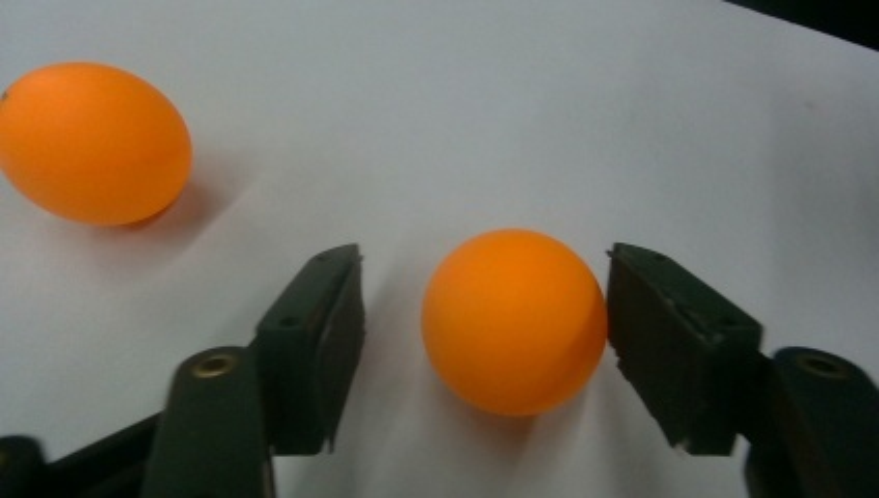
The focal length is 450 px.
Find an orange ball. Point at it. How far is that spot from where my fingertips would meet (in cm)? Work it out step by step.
Where the fingertips would meet: pixel (478, 279), depth ~ 11.4 cm
Orange ball: pixel (515, 312), depth ~ 8.3 cm
Ahead = object depth - fingertip depth = 8.3 - 11.4 = -3.1 cm
Right of the fingertips ~ 0.4 cm
Down from the fingertips ~ 0.4 cm
Distance = sqrt(ahead**2 + right**2 + down**2) = sqrt((-3.1)**2 + 0.4**2 + 0.4**2) = 3.2 cm
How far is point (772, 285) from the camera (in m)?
0.14
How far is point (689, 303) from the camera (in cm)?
7.2
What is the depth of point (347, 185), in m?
0.15
